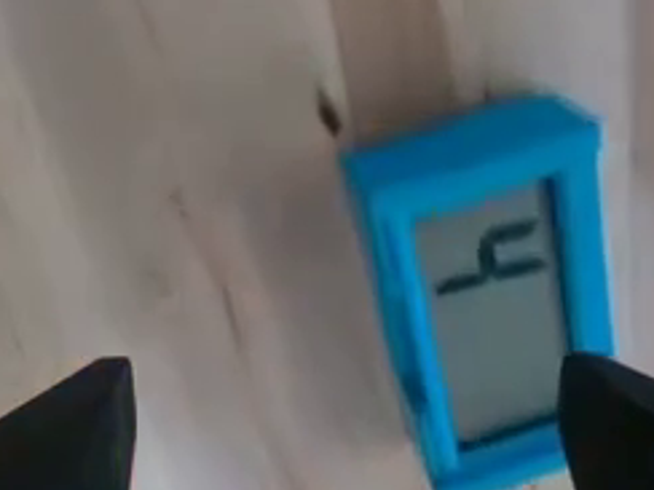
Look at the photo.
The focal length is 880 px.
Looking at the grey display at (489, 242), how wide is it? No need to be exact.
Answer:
Something like 2 cm.
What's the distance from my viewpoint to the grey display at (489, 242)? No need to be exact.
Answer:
The grey display at (489, 242) sits about 13 cm away.
